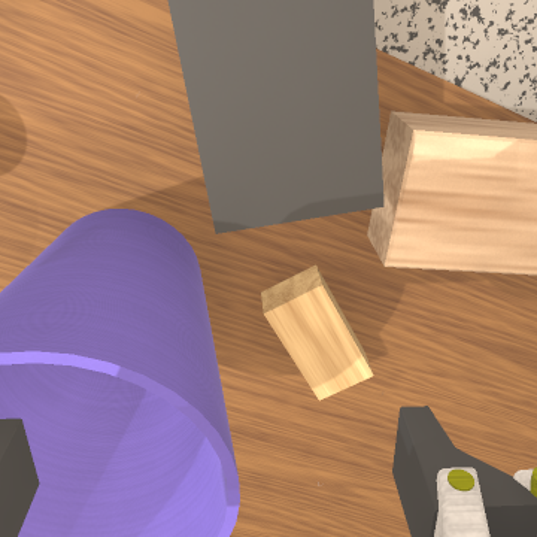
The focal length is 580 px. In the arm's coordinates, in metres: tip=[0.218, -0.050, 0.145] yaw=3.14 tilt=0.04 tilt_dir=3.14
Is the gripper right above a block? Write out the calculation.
Block: pixel (315, 333)
Spot straight below the gripper: (218, 228)
Error right in the image ≈ 0.038 m
Error up in the image ≈ -0.041 m
Image right, in the arm's axes = (cos(yaw), sin(yaw)) = (cos(3.14), sin(3.14)) = (-1.000, 0.002)
Image up, in the arm's axes = (-sin(yaw), cos(yaw)) = (-0.002, -1.000)
Move = error right × image right + error up × image up = 0.038 × (-1.000, 0.002) + (-0.041) × (-0.002, -1.000) = (-0.038, 0.041) m
Target = tip + move = (0.218, -0.050) + (-0.038, 0.041) = (0.180, -0.009) m
Length of the move = √((-0.038)² + 0.041²) = 0.056 m
Lined up (within 0.02 m)? 0.056 ≥ 0.02, so no
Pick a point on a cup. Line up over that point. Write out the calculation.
Cup: pixel (76, 416)
Spot straight below the gripper: (218, 228)
Error right in the image ≈ -0.054 m
Error up in the image ≈ -0.051 m
Image right, in the arm's axes = (cos(yaw), sin(yaw)) = (cos(3.14), sin(3.14)) = (-1.000, 0.002)
Image up, in the arm's axes = (-sin(yaw), cos(yaw)) = (-0.002, -1.000)
Move = error right × image right + error up × image up = -0.054 × (-1.000, 0.002) + (-0.051) × (-0.002, -1.000) = (0.054, 0.051) m
Target = tip + move = (0.218, -0.050) + (0.054, 0.051) = (0.272, 0.001) m
Length of the move = √(0.054² + 0.051²) = 0.074 m
Lined up already (within 0.02 m)? 0.074 ≥ 0.02, so no
